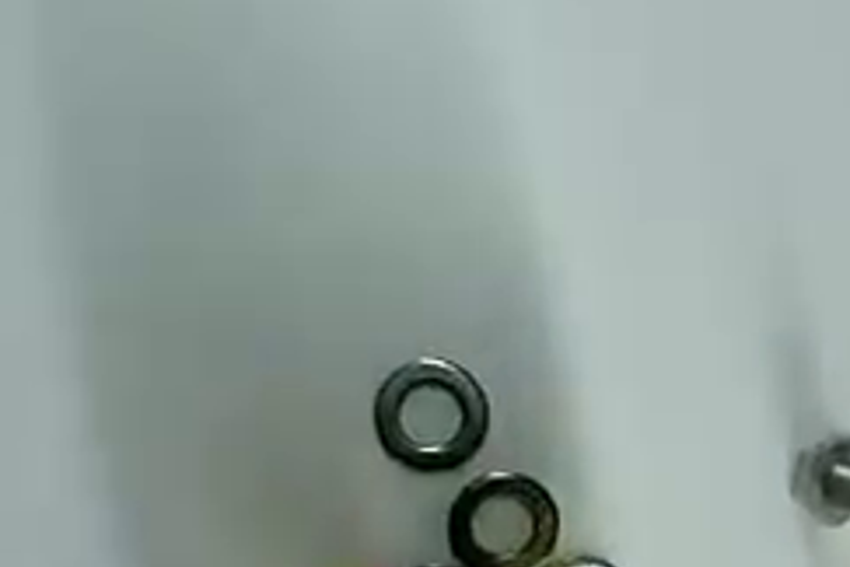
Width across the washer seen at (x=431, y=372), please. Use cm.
1.9 cm
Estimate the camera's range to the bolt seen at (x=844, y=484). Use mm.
110 mm
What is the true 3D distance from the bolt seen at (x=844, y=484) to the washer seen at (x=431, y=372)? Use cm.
7.7 cm
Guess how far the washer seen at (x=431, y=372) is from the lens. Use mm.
125 mm
